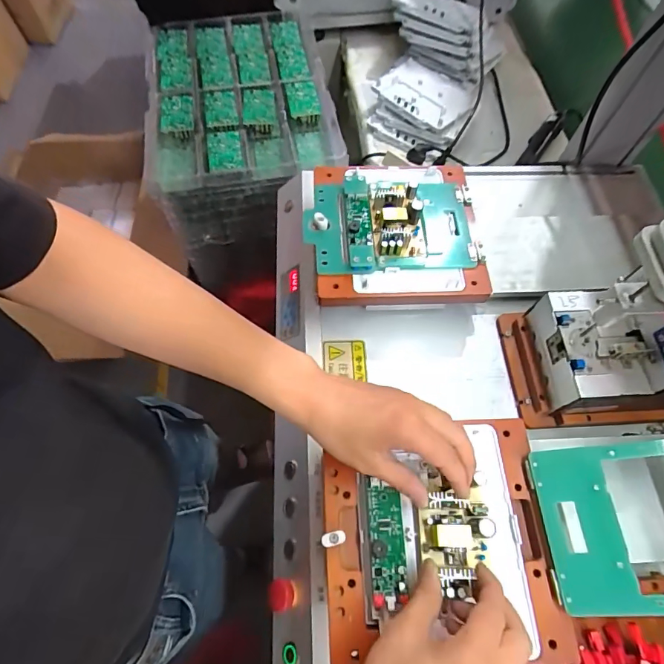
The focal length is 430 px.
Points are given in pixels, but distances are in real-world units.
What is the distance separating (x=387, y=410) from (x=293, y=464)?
19.0cm

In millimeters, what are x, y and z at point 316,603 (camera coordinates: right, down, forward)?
(-15, 261, 412)

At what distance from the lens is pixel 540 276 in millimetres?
539

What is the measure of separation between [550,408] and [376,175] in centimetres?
35.0

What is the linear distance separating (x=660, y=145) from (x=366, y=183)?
449 millimetres

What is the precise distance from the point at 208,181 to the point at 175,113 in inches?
7.47

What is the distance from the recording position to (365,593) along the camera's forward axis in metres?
0.36

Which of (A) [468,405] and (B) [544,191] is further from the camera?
(B) [544,191]

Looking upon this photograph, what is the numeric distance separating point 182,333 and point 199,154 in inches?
23.13

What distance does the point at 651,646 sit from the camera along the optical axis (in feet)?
1.23

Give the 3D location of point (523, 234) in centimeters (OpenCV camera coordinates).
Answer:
(25.7, -13.1, 57.5)

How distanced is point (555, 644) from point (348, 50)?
1152 mm

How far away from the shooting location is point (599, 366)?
1.417 feet

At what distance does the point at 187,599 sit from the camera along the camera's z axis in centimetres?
48.9

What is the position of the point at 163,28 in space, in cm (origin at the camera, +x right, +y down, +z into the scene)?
(-37.5, -67.5, 95.3)

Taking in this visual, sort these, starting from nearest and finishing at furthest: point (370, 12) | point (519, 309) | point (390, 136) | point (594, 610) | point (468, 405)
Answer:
1. point (594, 610)
2. point (468, 405)
3. point (519, 309)
4. point (390, 136)
5. point (370, 12)

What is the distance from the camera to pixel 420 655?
10.92 inches

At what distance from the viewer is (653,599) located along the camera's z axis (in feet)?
1.09

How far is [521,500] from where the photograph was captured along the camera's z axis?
39.3cm

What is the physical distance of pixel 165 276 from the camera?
34.9 cm

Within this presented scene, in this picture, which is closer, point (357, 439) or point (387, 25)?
point (357, 439)

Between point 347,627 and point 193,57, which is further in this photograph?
point 193,57

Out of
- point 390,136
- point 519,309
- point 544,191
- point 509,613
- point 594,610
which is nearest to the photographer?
point 509,613
